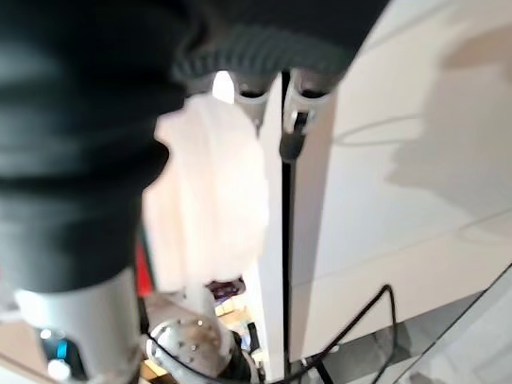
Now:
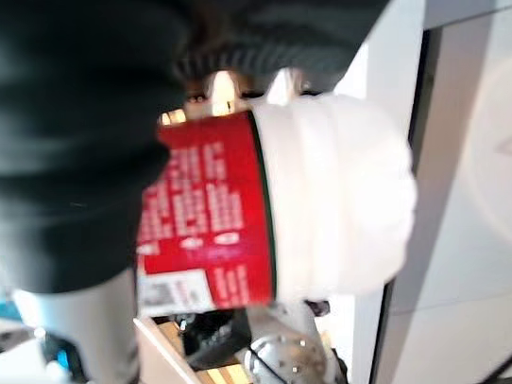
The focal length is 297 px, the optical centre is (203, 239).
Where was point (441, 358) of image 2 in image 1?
[339, 317]
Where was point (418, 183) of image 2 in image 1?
[300, 168]
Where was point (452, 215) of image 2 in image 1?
[331, 194]
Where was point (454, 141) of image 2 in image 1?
[324, 130]
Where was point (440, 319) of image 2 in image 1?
[333, 284]
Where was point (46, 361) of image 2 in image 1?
on the gripper
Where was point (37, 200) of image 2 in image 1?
on the gripper
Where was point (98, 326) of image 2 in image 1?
on the gripper
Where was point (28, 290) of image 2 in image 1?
on the gripper
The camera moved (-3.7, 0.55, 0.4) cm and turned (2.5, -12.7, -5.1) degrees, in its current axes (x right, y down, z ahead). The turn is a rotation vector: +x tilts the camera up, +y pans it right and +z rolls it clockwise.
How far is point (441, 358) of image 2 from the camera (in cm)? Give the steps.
Match in image 1: (339, 317)
Lens distortion: small
Without the rotation = (339, 317) rotated by (-2.5, 12.7, 5.1) degrees = (422, 360)
Parallax in x = 422 − 441 = -19 px
Pixels from centre = 422 − 203 = 219 px
Depth = (focal length × move right − pixels from centre × move ahead) ÷ parallax = (297 × (-3.7) − 219 × 0.4) ÷ (-19) = (-1098.9 − 87.6) ÷ (-19) = -1186.5 ÷ (-19) = 62.4 cm
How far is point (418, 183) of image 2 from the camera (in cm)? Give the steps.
Match in image 1: (300, 168)
Lens distortion: small
Without the rotation = (300, 168) rotated by (-2.5, 12.7, 5.1) degrees = (385, 188)
Parallax in x = 385 − 418 = -33 px
Pixels from centre = 385 − 203 = 182 px
Depth = (focal length × move right − pixels from centre × move ahead) ÷ parallax = (297 × (-3.7) − 182 × 0.4) ÷ (-33) = (-1098.9 − 72.8) ÷ (-33) = -1171.7 ÷ (-33) = 35.5 cm
